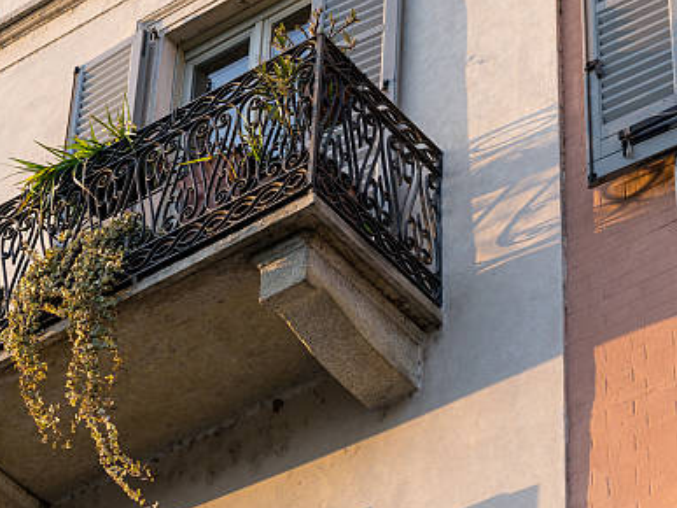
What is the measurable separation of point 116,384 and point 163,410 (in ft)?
1.20

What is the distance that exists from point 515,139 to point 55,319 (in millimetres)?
2293

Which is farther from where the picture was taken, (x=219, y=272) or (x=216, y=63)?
(x=216, y=63)

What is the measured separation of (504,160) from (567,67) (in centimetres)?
56

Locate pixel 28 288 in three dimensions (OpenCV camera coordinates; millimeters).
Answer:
(-1428, 157, 18581)

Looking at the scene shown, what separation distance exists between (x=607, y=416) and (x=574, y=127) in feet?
7.45

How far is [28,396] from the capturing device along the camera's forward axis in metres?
18.5

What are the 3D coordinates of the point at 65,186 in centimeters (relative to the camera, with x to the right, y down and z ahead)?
(-134, -33, 1978)

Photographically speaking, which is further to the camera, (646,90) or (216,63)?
(216,63)

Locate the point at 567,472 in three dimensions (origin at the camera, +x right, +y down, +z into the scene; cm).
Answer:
(93, 89, 1638)

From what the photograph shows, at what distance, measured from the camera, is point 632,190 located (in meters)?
17.6

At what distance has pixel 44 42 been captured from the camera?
24.3 meters

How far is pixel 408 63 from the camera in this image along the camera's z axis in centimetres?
2009

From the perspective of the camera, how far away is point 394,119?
1873cm

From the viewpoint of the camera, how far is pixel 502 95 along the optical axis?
1910cm

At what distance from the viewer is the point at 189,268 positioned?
57.9 ft

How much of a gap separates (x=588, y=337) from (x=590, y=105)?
1544 millimetres

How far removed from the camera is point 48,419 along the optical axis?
60.9 ft

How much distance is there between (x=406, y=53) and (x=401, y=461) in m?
3.33

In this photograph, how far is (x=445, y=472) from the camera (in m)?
17.1

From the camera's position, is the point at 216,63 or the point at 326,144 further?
the point at 216,63
